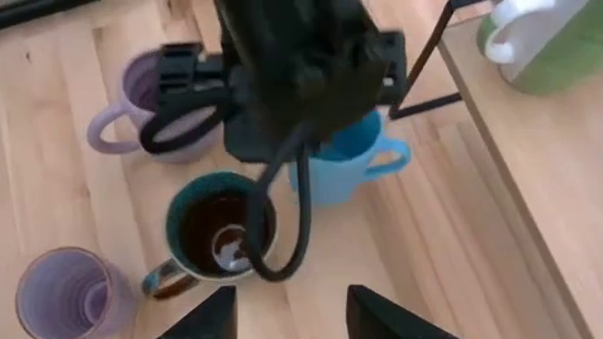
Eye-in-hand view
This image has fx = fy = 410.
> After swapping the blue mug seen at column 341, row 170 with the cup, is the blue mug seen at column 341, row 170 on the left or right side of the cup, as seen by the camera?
left
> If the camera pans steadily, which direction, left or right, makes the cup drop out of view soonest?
right
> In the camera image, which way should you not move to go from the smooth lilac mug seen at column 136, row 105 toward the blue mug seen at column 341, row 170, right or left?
left
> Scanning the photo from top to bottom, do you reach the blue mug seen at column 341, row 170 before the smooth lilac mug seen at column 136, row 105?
no
